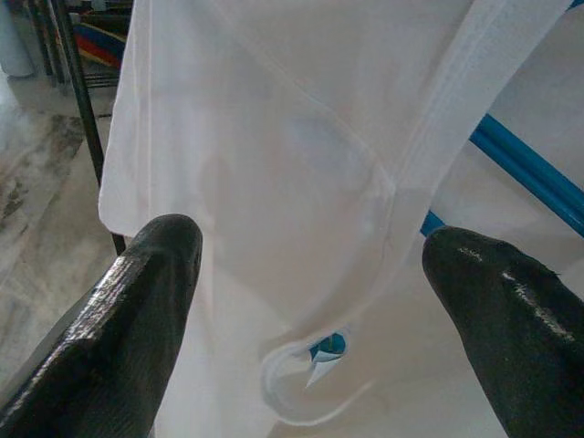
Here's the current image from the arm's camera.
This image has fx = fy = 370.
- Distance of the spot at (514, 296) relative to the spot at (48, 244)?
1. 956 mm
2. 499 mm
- 1
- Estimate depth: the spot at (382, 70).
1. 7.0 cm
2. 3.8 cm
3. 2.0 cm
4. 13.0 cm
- 4
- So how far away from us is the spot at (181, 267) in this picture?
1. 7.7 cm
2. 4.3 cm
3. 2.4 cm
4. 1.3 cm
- 1
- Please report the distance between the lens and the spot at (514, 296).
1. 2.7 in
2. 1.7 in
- 1
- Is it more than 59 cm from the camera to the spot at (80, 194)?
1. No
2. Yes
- 2
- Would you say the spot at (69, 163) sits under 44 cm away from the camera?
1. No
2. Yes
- 1
